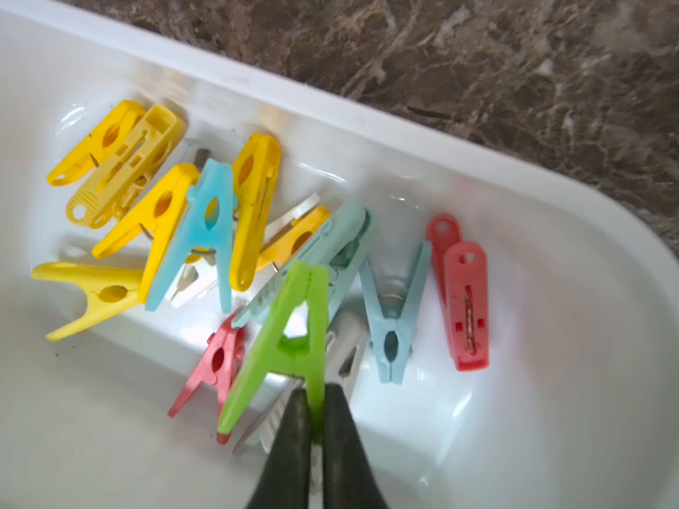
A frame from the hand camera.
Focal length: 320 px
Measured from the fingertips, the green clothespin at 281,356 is 2.6 cm away.
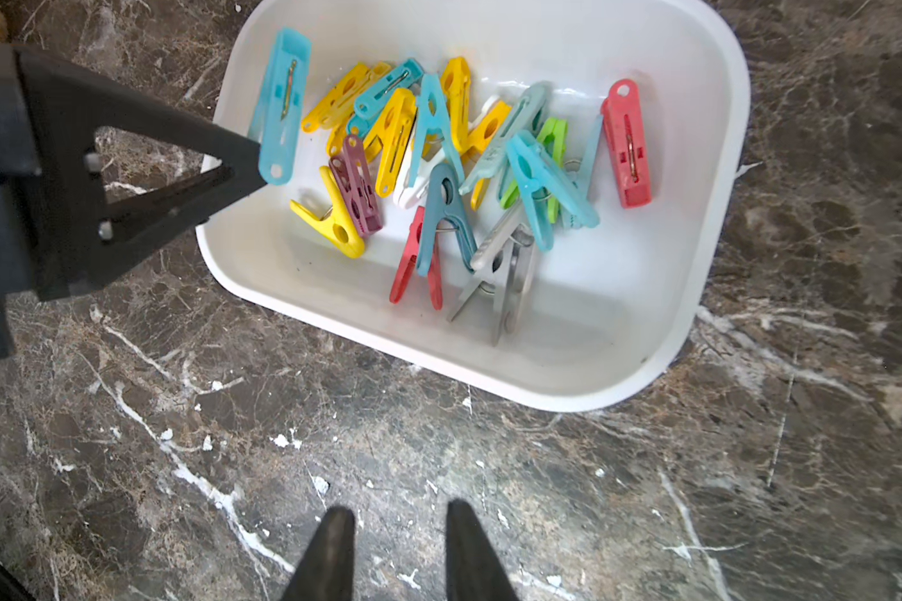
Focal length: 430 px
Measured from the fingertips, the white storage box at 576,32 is 20.6 cm away.
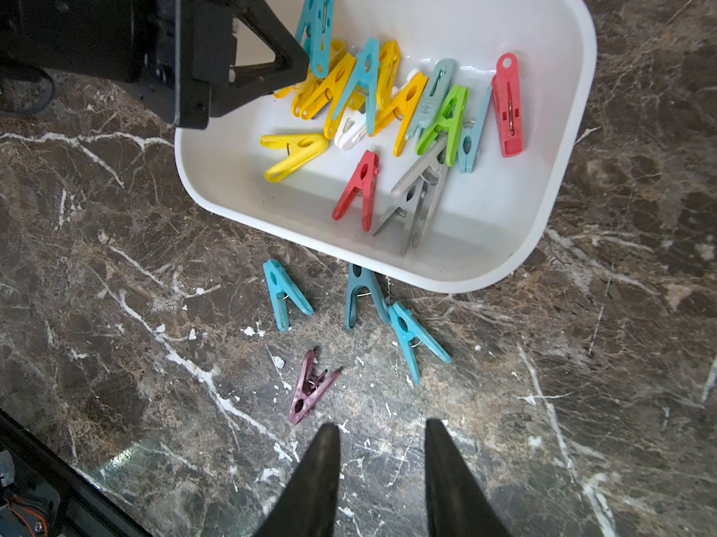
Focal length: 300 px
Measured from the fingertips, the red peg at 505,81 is 20.2 cm away.
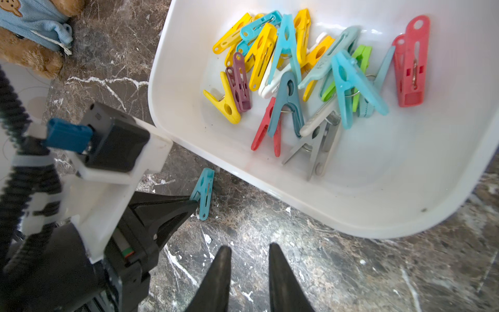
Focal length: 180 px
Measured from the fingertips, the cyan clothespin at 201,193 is 12.6 cm away.
